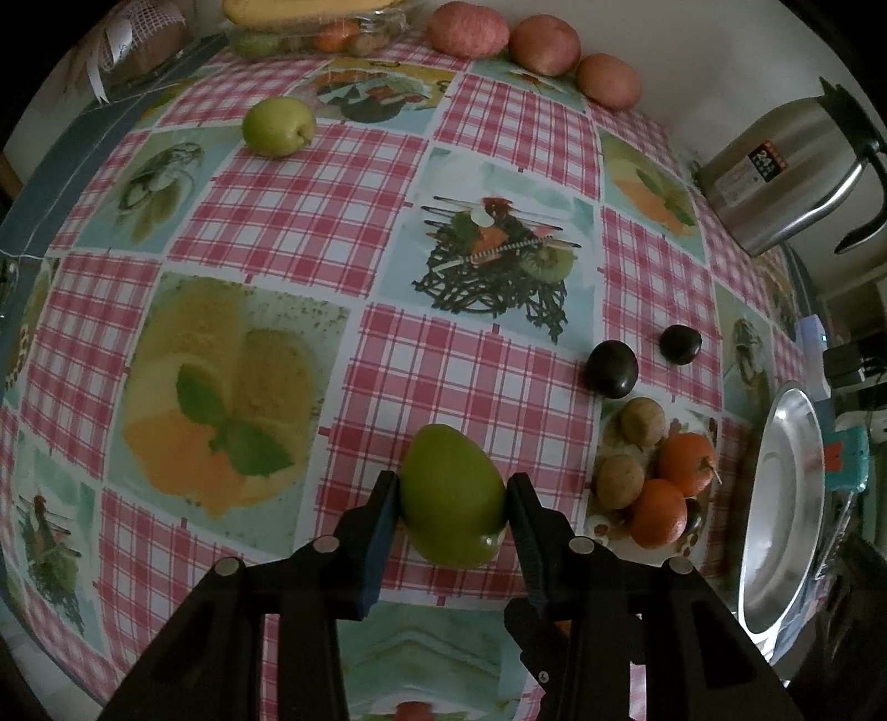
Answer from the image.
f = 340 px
> How wide is the green mango at (x=452, y=493) where the fingers would close on it (cm)?
3.6
